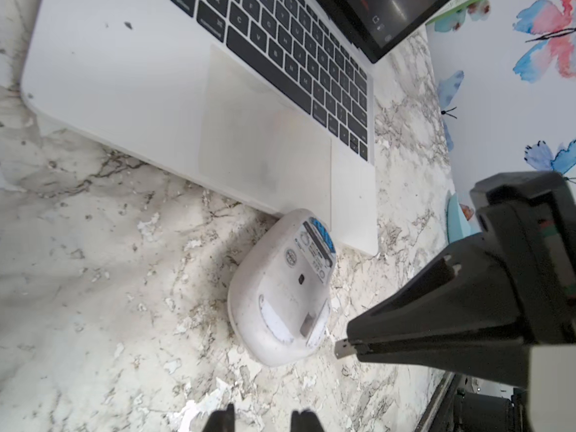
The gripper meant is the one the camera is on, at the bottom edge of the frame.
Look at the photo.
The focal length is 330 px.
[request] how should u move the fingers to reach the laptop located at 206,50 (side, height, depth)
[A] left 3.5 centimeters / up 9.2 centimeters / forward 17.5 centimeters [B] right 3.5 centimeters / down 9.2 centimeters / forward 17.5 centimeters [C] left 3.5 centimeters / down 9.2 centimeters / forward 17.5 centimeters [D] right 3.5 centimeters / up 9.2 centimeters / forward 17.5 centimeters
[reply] A
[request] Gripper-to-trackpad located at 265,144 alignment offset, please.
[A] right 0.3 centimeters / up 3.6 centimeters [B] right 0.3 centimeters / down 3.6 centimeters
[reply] A
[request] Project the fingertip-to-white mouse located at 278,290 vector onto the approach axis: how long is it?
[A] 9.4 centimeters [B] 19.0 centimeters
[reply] A
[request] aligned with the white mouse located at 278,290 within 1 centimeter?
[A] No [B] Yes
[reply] A
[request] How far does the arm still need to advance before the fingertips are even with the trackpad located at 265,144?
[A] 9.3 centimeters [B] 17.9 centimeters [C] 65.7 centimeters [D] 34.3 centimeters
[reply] B
